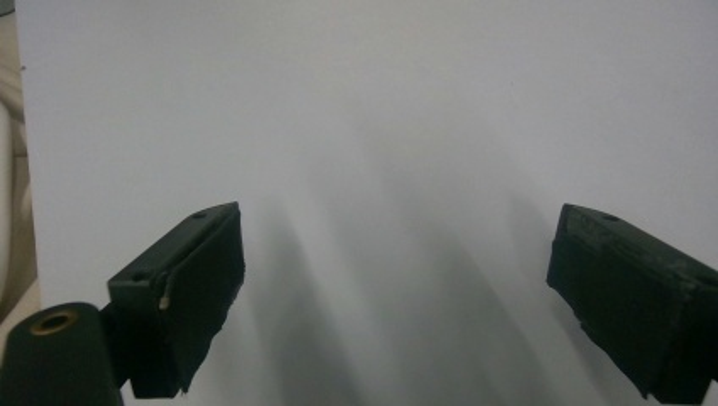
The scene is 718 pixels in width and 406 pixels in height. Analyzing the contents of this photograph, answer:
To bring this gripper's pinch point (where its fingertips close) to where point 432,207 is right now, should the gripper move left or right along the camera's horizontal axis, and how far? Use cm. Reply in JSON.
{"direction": "right", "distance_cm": 1.9}

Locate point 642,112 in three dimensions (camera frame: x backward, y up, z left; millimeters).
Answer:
(-154, 38, -120)

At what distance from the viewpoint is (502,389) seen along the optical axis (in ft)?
0.357

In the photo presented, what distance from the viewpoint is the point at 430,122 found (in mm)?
154

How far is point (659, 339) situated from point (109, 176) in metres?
0.175

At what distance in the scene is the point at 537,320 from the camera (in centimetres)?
11.7

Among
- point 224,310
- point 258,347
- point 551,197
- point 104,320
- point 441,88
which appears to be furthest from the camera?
point 441,88

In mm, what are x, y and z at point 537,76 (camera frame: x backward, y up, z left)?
(-164, 56, -80)

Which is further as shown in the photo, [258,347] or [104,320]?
[258,347]

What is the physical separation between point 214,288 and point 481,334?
0.083m

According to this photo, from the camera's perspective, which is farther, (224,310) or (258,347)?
(258,347)

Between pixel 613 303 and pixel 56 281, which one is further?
pixel 56 281

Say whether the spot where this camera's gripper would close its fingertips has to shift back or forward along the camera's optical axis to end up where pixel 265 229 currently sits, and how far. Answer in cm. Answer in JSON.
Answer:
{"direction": "forward", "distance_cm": 2.2}

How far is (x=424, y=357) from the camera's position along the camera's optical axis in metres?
0.114

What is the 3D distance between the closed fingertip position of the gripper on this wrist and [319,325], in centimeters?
4.0

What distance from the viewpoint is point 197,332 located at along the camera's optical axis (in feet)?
0.231

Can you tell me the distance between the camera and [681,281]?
0.188ft

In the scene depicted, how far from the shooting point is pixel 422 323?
11.8 cm

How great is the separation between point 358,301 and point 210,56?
0.443 ft

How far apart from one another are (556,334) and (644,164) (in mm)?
79

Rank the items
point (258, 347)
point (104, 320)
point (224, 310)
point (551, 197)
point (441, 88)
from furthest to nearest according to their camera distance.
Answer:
point (441, 88), point (551, 197), point (258, 347), point (224, 310), point (104, 320)

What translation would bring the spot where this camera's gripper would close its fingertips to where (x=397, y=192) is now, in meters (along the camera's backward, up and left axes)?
(-0.027, 0.011, -0.006)

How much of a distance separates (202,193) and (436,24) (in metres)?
0.136

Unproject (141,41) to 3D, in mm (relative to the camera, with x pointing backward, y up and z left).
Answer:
(-181, 80, 107)

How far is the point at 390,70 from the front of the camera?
0.168 m

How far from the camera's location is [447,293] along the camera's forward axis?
12.2 cm

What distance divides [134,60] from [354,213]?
13.4 centimetres
